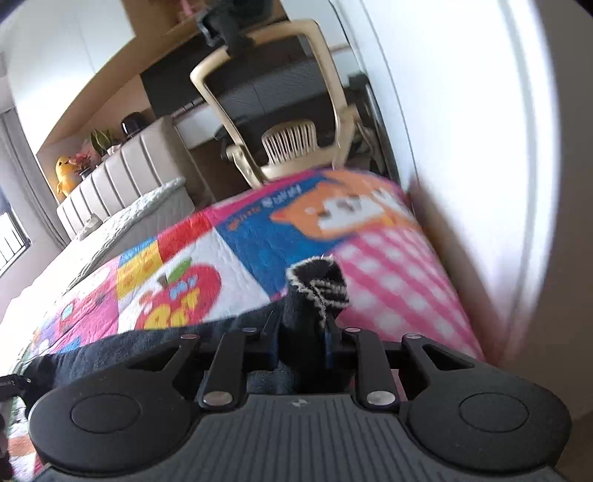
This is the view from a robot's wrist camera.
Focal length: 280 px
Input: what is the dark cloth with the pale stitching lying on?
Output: a colourful patchwork mat
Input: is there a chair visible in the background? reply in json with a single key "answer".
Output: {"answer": "yes"}
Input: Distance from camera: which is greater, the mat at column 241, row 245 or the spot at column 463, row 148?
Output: mat
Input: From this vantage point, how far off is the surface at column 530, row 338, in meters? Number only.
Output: 0.119
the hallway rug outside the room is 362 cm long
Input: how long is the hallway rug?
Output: the hallway rug is 362 cm long.
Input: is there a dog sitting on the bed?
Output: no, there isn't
